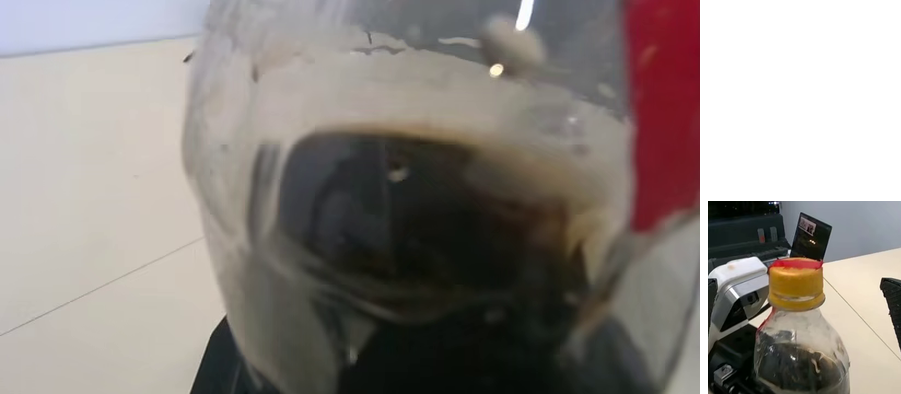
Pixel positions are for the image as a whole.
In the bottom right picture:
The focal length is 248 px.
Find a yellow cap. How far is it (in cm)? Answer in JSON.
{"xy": [794, 284], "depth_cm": 10.5}
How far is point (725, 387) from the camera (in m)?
0.141
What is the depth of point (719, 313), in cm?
16.2
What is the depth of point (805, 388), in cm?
11.6
